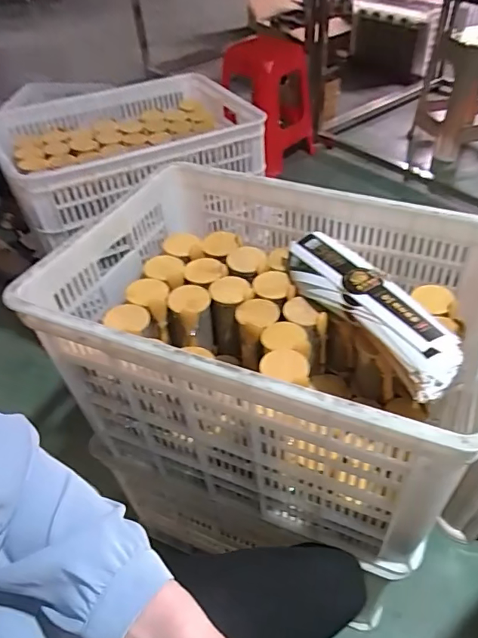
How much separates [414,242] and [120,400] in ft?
1.692

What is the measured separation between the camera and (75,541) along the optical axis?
319mm

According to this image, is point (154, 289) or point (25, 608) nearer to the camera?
point (25, 608)

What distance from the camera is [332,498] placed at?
23.57 inches

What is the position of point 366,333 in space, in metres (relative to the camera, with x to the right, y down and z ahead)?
(0.183, 0.025, 0.651)

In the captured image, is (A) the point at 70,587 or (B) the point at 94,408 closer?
(A) the point at 70,587

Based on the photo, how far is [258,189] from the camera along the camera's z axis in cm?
83.8

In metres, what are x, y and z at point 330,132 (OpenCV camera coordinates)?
(0.471, -0.894, 2.469)

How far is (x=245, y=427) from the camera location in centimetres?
58.8

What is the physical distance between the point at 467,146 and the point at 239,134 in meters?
1.561

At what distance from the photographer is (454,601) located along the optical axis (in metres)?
0.885

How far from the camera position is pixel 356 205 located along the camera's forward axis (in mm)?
764

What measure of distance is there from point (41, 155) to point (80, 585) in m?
1.212

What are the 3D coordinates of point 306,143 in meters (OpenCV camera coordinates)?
(0.354, -0.835, 2.463)

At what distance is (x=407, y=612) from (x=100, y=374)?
2.568ft

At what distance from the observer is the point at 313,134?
2.432 metres

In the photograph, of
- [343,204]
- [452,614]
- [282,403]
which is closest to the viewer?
[282,403]

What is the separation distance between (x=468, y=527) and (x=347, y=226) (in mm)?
721

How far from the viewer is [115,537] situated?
0.321 meters

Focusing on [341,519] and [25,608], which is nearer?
[25,608]

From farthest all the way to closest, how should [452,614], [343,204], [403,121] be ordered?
1. [403,121]
2. [452,614]
3. [343,204]

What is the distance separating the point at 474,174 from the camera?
85.47 inches

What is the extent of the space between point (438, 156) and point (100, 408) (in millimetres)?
2202
